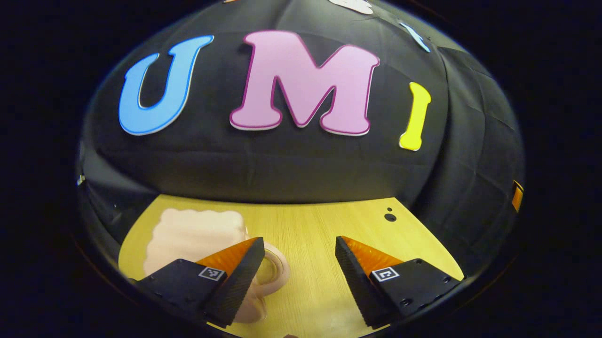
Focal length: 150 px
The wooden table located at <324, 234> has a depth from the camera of 44.1 centimeters.
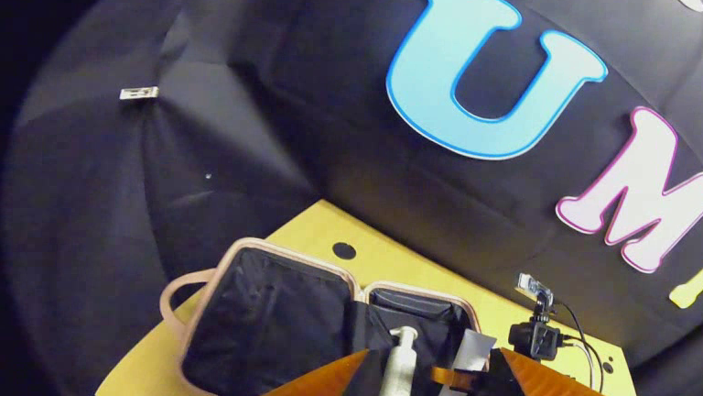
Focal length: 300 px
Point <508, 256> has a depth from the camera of 55.8 centimeters.
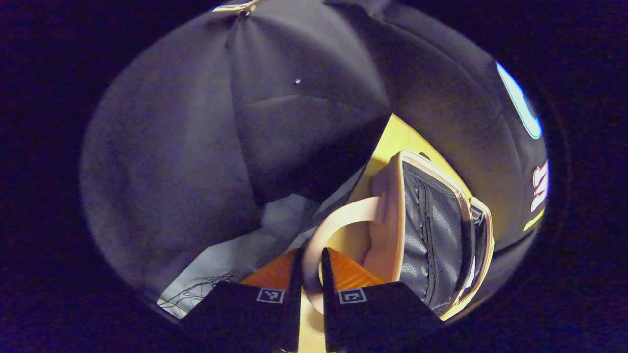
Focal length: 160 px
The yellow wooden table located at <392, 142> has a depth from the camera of 33.6 centimeters.
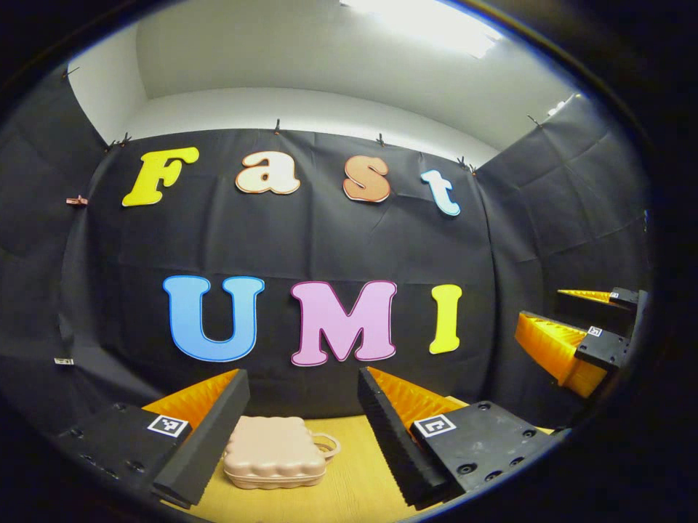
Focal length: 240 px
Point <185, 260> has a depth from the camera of 62.5 centimeters.
